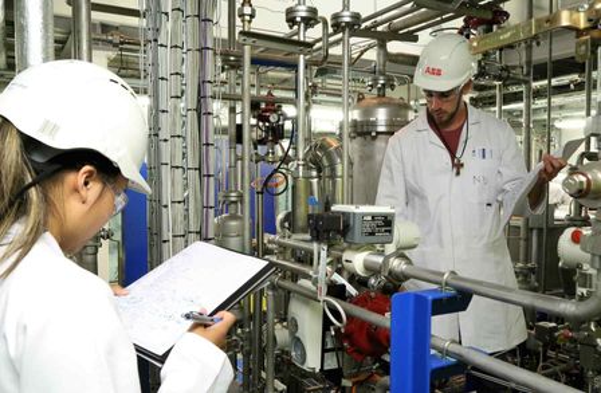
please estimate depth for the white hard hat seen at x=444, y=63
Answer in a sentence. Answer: The camera is separated from the white hard hat seen at x=444, y=63 by 2.27 meters.
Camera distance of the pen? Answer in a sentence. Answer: The pen sits 1.50 meters from the camera.
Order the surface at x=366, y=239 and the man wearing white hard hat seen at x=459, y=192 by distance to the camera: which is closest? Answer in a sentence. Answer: Between the surface at x=366, y=239 and the man wearing white hard hat seen at x=459, y=192, the one that comes first in depth is the surface at x=366, y=239.
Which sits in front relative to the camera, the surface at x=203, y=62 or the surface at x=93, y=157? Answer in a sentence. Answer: In this photo, of the surface at x=203, y=62 and the surface at x=93, y=157, the one closer to the camera is the surface at x=93, y=157.
